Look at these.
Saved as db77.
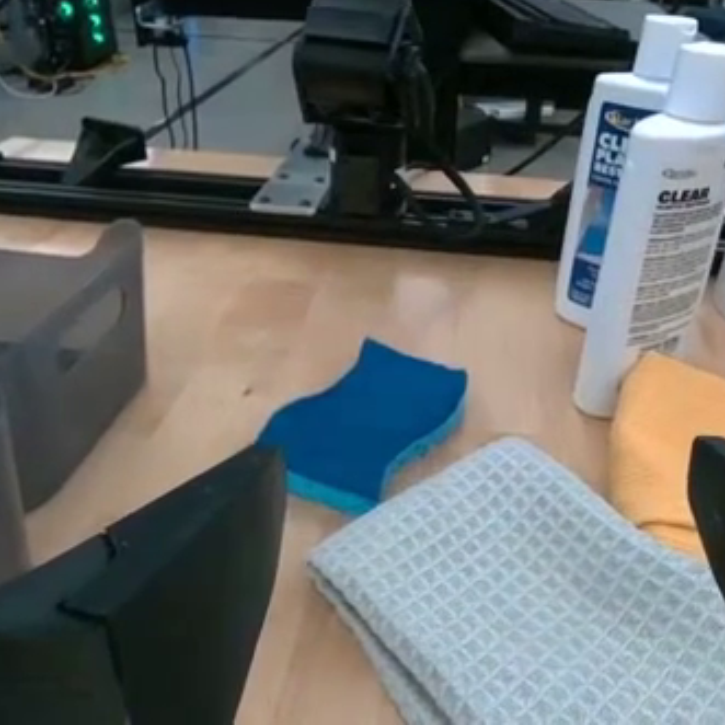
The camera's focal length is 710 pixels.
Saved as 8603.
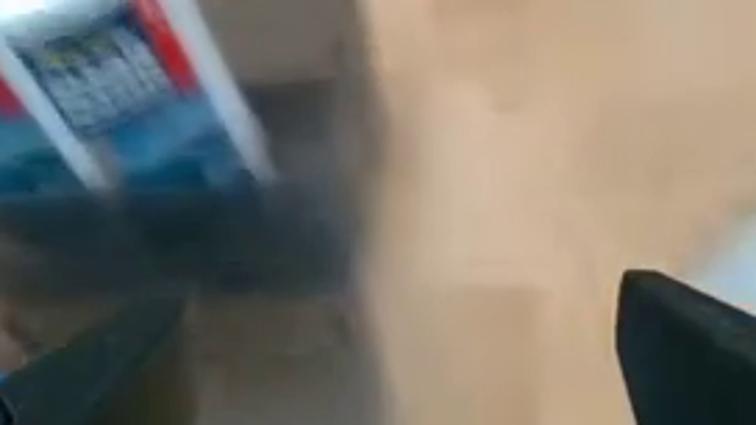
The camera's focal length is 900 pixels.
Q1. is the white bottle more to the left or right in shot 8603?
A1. left

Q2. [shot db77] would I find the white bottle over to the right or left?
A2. right

